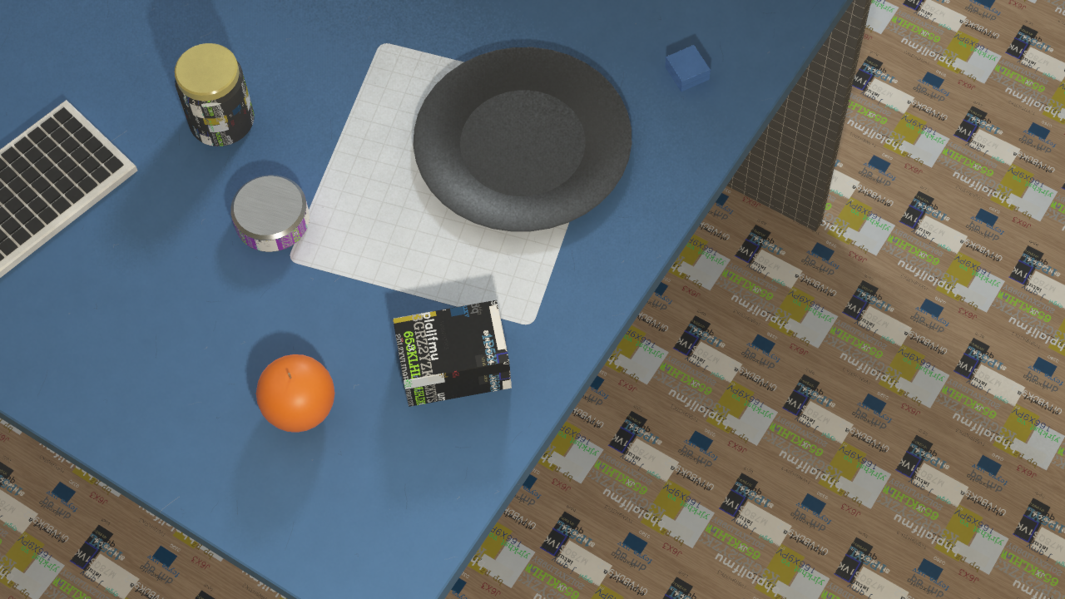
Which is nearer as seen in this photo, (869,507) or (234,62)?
(234,62)

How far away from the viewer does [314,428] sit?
200.6 centimetres

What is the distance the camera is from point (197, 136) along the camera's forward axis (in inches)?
85.29

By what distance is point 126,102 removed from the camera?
7.241ft

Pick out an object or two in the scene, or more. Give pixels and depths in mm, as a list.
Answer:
- can [269, 213]: 2090 mm
- jar [214, 95]: 2084 mm

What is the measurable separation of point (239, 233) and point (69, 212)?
0.199 meters

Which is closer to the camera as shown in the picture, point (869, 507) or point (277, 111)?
point (277, 111)

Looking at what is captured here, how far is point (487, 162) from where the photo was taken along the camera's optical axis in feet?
7.056

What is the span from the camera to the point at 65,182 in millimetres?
2138

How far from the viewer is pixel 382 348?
204.8cm

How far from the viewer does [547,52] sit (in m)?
2.206

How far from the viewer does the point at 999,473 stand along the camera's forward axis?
8.591 ft

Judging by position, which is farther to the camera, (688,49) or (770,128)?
(770,128)

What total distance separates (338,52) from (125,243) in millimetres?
345

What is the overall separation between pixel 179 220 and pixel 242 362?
0.199 meters

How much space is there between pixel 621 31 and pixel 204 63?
1.629ft

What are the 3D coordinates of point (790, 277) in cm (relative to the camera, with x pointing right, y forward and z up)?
(38.1, 277.2, 3.3)

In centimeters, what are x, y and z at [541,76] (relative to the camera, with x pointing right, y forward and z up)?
(1.0, 219.7, 26.1)
